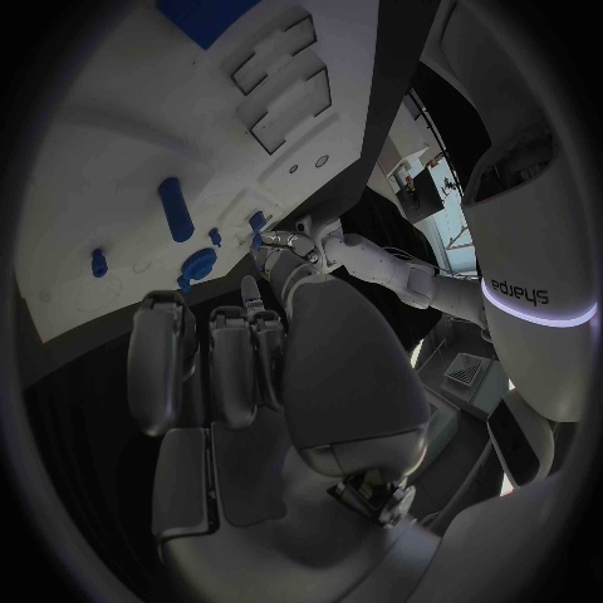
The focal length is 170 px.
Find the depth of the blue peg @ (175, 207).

9.0 centimetres or so.

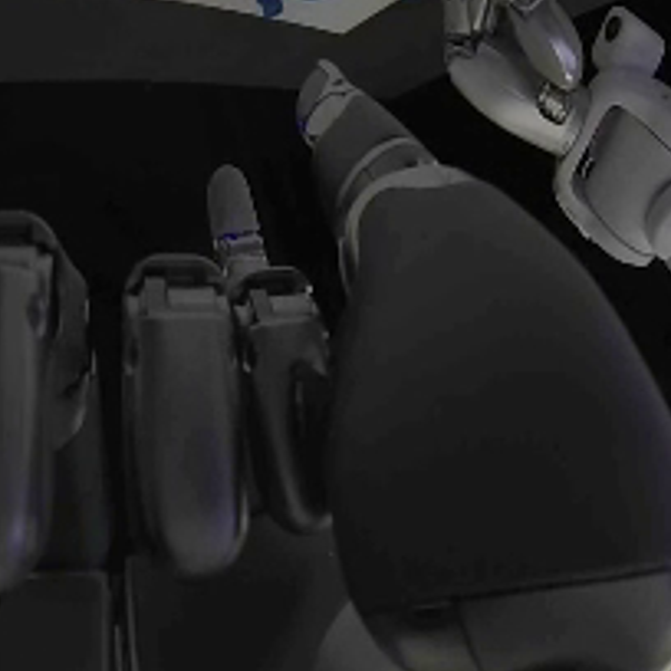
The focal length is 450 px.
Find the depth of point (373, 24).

42.5 centimetres or so.

